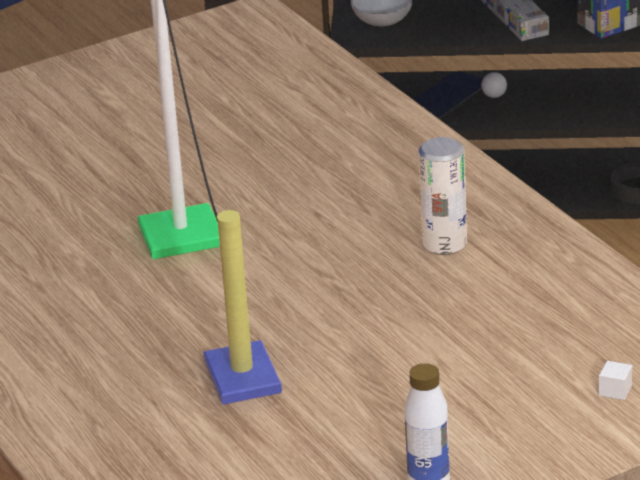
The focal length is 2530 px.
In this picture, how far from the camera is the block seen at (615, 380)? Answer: 8.8 ft
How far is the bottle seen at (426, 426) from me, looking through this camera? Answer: 8.3 ft
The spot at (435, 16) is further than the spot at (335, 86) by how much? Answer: 2.9 ft
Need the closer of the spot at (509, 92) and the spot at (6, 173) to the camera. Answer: the spot at (6, 173)
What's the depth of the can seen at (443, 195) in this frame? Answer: 9.6 ft
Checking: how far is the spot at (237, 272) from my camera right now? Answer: 8.8 ft
